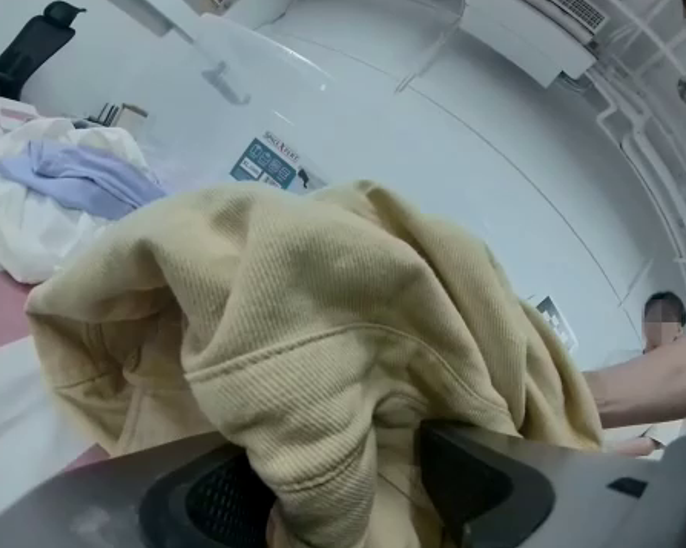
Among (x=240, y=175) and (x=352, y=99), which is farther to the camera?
(x=352, y=99)

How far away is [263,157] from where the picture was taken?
315 mm

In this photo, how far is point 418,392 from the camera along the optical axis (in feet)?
0.260

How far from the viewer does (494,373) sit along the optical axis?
0.254 ft

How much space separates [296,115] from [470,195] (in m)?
1.533

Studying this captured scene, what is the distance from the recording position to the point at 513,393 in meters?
0.073

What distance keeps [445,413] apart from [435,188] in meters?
1.797

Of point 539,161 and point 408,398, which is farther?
point 539,161

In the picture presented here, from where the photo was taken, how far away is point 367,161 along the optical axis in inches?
67.30

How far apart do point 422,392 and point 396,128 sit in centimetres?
200.7

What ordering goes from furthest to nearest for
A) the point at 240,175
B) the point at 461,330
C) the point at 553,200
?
the point at 553,200 > the point at 240,175 > the point at 461,330

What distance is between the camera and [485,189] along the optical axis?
153.2cm

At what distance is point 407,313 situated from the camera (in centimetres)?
8.1

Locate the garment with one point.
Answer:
(315,303)

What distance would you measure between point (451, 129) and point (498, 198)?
63.0cm

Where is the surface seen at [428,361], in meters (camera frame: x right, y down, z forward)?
(0.032, 0.032, 0.078)

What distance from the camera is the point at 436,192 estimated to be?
5.280ft

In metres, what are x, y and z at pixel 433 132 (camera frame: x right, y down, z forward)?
(0.669, -1.095, 1.603)
